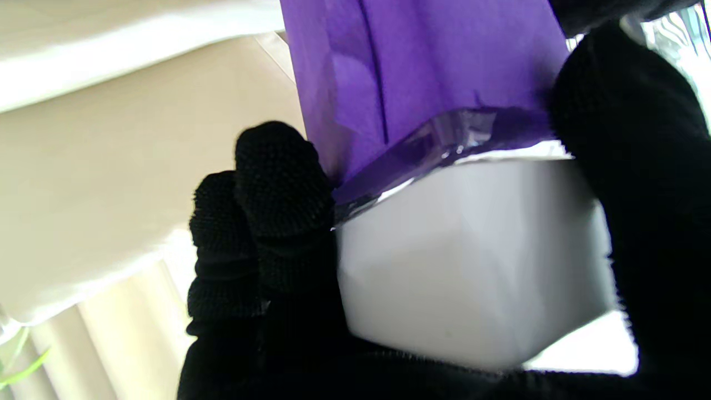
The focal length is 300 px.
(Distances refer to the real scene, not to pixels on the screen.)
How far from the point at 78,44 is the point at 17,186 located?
0.519 feet

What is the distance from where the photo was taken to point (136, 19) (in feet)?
1.104

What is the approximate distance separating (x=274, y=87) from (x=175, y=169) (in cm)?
16.0

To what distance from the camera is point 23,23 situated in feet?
1.010

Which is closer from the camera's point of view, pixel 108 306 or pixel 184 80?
pixel 108 306

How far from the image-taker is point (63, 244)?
29.1 centimetres

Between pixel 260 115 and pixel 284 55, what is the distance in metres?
0.098

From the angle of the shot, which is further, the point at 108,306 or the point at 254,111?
the point at 254,111

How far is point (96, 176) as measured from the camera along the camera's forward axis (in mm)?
312

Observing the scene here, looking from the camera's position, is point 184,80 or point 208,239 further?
point 184,80

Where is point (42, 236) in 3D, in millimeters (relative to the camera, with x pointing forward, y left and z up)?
(287, 308, -38)

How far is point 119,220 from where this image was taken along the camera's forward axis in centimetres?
31.2

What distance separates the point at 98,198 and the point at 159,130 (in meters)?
0.092

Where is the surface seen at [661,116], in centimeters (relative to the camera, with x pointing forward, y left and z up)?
(5.1, -5.1, 1.4)

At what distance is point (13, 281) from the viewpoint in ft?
0.887

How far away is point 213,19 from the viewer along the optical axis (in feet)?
1.225

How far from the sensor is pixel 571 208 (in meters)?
0.062
